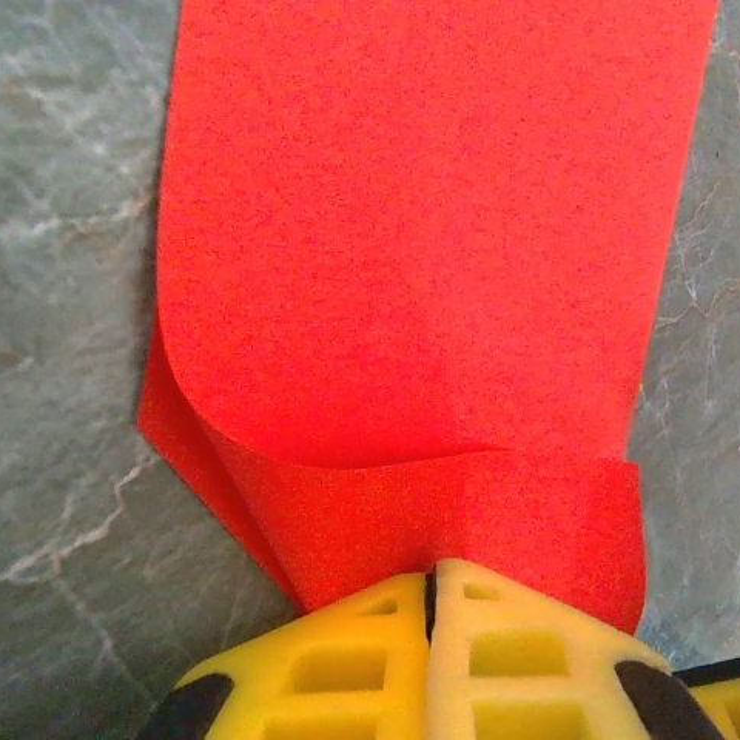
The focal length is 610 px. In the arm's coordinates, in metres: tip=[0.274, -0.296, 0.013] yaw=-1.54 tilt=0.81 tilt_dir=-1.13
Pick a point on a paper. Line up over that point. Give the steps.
Paper: pixel (426, 232)
Spot straight below the gripper: (429, 589)
Error right in the image ≈ -0.001 m
Error up in the image ≈ 0.055 m
Image right, in the arm's axes = (cos(yaw), sin(yaw)) = (cos(-1.54), sin(-1.54)) = (0.031, -1.000)
Image up, in the arm's axes = (-sin(yaw), cos(yaw)) = (1.000, 0.031)
Move = error right * image right + error up * image up = -0.001 * (0.031, -1.000) + 0.055 * (1.000, 0.031) = (0.055, 0.003) m
Target = tip + move = (0.274, -0.296) + (0.055, 0.003) = (0.329, -0.293) m
Length of the move = sqrt(0.055^2 + 0.003^2) = 0.055 m
Lined up already (within 0.02 m)? 0.055 >= 0.02, so no
